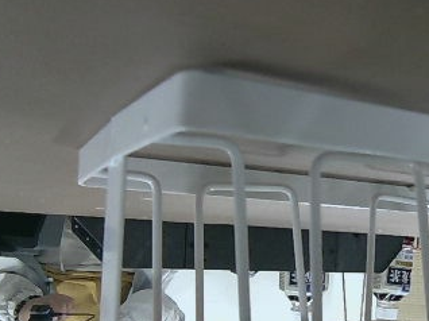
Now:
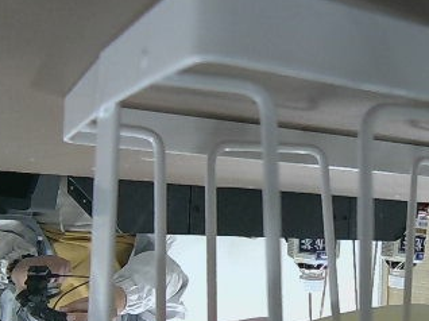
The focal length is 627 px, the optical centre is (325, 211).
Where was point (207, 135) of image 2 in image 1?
[195, 178]
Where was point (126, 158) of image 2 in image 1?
[130, 198]
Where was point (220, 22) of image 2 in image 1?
[198, 103]
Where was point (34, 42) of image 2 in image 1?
[61, 111]
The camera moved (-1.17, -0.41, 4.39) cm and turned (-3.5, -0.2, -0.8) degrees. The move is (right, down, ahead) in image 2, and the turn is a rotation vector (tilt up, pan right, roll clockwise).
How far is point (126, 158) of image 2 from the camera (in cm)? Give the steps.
Match in image 1: (130, 198)
Lens distortion: small
Corrected for the turn = (130, 198) rotated by (3.5, 0.2, 0.8) degrees = (132, 157)
Parallax in x = 132 - 126 = 6 px, too small to triangulate
Estimated depth ~ 36.9 cm
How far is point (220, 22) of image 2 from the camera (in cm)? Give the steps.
Match in image 1: (198, 103)
Lens distortion: small
Corrected for the turn = (198, 103) rotated by (3.5, 0.2, 0.8) degrees = (200, 61)
Parallax in y = 61 - 22 = 39 px
Pixels from centre = 61 - 211 = -150 px
Depth = (focal length * move down - pixels from centre * move ahead) / parallax = (627 * (-0.41) - (-150) * 4.39) / 39 = (-257.07 - (-658.5)) / 39 = 401.43 / 39 = 10.3 cm
